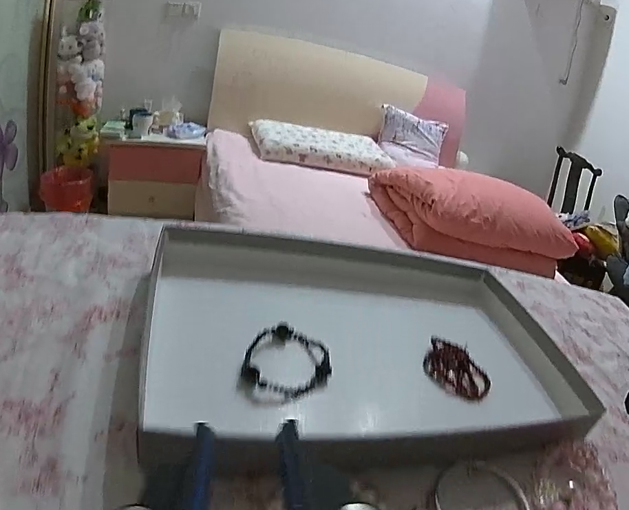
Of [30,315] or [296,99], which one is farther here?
[296,99]

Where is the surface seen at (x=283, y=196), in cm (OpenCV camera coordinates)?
(-10.4, -20.7, 149.7)

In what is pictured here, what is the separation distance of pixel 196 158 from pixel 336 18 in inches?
44.12

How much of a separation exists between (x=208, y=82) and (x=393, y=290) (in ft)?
6.653

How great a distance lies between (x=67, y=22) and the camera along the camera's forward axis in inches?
62.85

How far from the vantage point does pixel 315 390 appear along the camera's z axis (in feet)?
0.830

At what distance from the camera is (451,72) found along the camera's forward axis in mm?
2400

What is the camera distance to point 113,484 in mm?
158

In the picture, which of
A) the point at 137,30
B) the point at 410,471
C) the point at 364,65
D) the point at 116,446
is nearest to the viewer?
the point at 116,446

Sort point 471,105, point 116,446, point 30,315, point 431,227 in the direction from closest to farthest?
point 116,446 < point 30,315 < point 431,227 < point 471,105

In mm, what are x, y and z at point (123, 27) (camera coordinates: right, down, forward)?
(-903, -1221, 1806)

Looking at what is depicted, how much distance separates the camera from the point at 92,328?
0.814 feet

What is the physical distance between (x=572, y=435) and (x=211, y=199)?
1432mm

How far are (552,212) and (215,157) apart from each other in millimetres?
1403

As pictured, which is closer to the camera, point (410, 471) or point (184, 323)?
point (410, 471)

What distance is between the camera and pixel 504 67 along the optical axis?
97.14 inches

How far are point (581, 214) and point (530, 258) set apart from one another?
1.395m

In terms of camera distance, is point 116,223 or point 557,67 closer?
point 116,223

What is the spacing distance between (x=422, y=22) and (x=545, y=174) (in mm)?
1522

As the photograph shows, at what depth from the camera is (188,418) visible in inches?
8.09

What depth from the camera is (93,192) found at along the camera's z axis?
75.04 inches

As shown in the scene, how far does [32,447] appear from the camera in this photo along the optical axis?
0.158 meters

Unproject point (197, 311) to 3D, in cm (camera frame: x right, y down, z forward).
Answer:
(-8.3, 3.9, 29.3)
